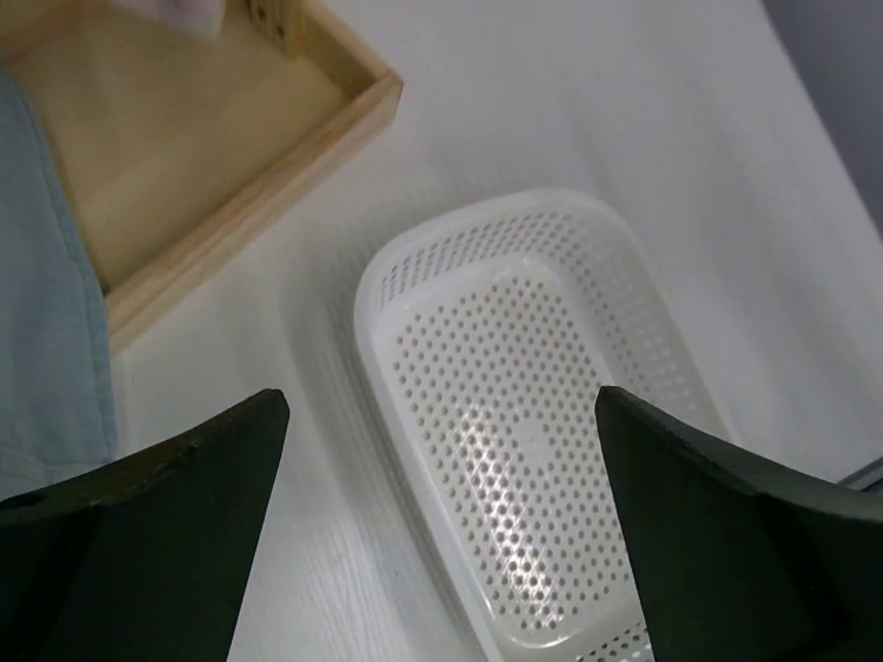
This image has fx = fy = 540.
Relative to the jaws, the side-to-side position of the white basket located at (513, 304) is 6.1 cm right.
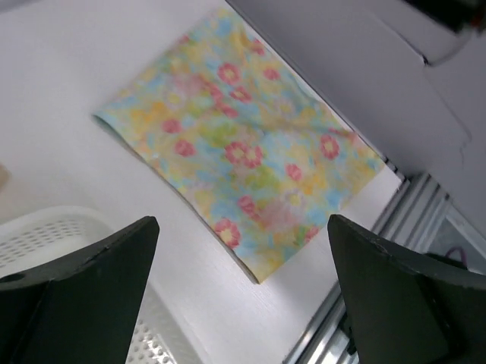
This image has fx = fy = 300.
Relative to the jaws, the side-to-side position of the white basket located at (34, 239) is 24.3 cm left.
